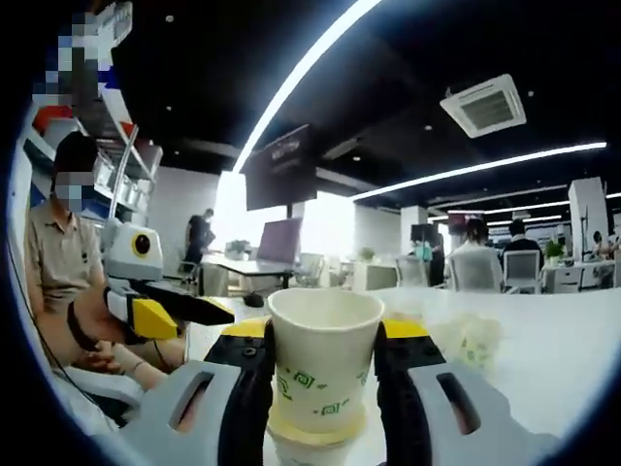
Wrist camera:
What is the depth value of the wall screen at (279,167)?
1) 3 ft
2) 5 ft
1) 3 ft
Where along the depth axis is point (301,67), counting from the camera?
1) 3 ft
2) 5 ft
2) 5 ft
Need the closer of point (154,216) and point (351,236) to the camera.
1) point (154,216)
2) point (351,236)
1) point (154,216)
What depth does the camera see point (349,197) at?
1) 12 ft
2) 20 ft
2) 20 ft
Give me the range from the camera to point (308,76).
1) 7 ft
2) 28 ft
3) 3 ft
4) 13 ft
1) 7 ft
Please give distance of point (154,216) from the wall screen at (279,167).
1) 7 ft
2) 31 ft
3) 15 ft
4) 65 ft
3) 15 ft
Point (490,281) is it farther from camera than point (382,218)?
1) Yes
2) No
2) No
